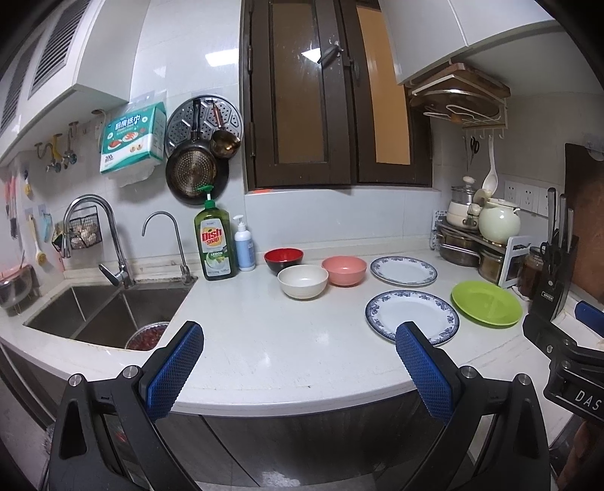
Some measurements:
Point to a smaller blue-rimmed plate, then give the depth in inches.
x=403, y=270, 26.1 inches
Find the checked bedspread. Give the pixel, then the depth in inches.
This image doesn't seem to have a checked bedspread in it.
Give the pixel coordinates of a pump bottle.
x=244, y=247
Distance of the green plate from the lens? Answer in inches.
It's about 16.2 inches away.
